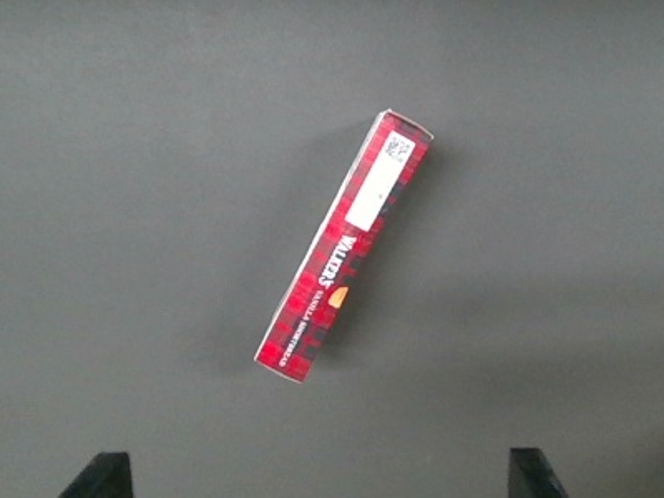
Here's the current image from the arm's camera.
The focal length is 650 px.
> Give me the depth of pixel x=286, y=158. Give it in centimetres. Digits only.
54.4
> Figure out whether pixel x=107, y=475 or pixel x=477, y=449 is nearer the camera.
pixel x=107, y=475
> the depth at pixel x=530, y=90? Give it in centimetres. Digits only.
52.6
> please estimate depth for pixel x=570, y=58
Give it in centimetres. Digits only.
52.1
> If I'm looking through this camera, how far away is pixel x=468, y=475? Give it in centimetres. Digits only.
58.8
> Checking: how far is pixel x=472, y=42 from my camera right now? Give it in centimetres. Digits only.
52.3
